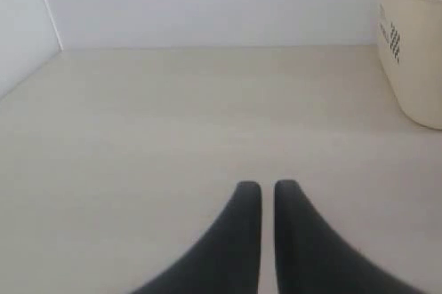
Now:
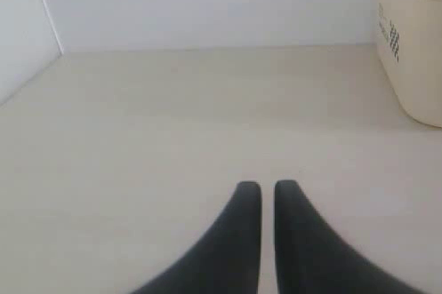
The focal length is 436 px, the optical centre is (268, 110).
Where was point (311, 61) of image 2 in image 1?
[311, 61]
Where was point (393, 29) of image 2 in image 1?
[394, 31]
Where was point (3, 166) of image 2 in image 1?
[0, 161]
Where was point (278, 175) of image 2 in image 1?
[278, 175]
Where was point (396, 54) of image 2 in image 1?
[396, 56]
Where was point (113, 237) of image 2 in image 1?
[110, 235]
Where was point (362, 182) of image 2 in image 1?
[360, 183]
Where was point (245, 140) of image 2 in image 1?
[243, 139]
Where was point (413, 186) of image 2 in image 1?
[412, 188]
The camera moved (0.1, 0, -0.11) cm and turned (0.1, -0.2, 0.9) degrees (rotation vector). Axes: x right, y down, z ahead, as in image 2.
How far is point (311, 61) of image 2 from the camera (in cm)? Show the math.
Same point in image 1: (311, 61)
Lens distortion: small
Without the rotation = (311, 61) rotated by (-0.1, 0.2, -0.9) degrees = (312, 61)
Disparity in x = 312 − 311 = 1 px, too small to triangulate
Depth ≈ 61.9 cm
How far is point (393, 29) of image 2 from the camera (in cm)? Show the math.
Same point in image 1: (394, 31)
Lens distortion: small
Without the rotation = (394, 31) rotated by (-0.1, 0.2, -0.9) degrees = (394, 30)
Disparity in x = 394 − 393 = 1 px, too small to triangulate
Depth ≈ 47.6 cm
